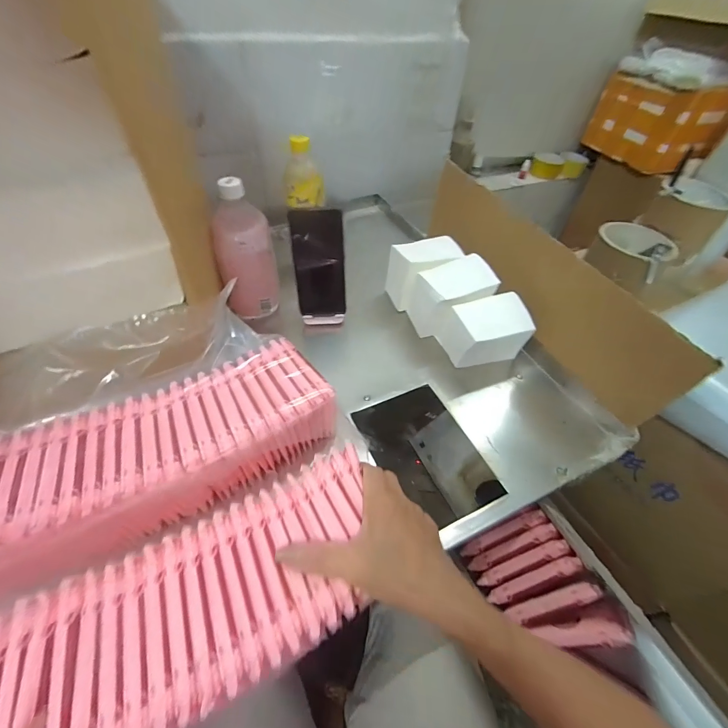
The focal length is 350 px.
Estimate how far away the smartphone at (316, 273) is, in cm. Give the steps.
Opposite edges: (314, 208), (320, 324)
Actual span parallel to the image plane ~ 17.7 cm
Apparent span = sqrt((320 - 314)**2 + (324 - 208)**2) = 116 px
Distance from the camera = focal length * actual span / apparent span = 350 * 17.7 / 116 = 53.4 cm
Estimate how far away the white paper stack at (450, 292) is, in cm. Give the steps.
Opposite edges: (408, 317), (487, 263)
Actual span parallel to the image plane ~ 15.0 cm
Apparent span = sqrt((487 - 408)**2 + (317 - 263)**2) = 96 px
Distance from the camera = focal length * actual span / apparent span = 350 * 15.0 / 96 = 54.7 cm
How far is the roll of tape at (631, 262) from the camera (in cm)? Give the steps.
Opposite edges: (598, 229), (661, 273)
Actual span parallel to the image plane ~ 11.2 cm
Apparent span = sqrt((661 - 598)**2 + (273 - 229)**2) = 77 px
Distance from the camera = focal length * actual span / apparent span = 350 * 11.2 / 77 = 50.9 cm
